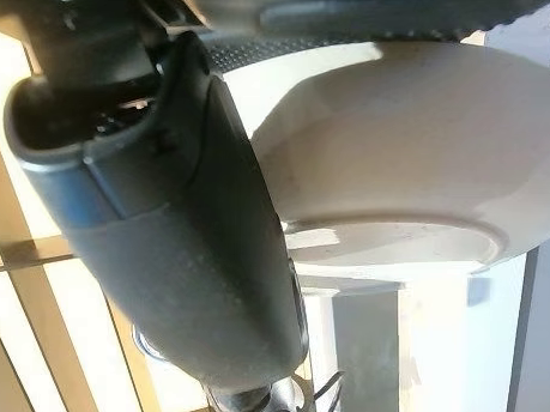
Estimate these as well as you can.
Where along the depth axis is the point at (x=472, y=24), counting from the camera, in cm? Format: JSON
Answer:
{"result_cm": 5.3}
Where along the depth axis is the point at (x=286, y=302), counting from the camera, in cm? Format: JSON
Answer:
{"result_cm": 7.3}
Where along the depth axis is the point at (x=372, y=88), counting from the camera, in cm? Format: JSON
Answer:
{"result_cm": 7.9}
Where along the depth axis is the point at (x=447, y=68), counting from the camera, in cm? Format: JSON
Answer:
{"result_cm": 7.6}
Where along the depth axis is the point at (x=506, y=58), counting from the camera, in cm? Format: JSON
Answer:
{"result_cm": 7.2}
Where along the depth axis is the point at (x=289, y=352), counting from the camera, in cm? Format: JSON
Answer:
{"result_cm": 7.8}
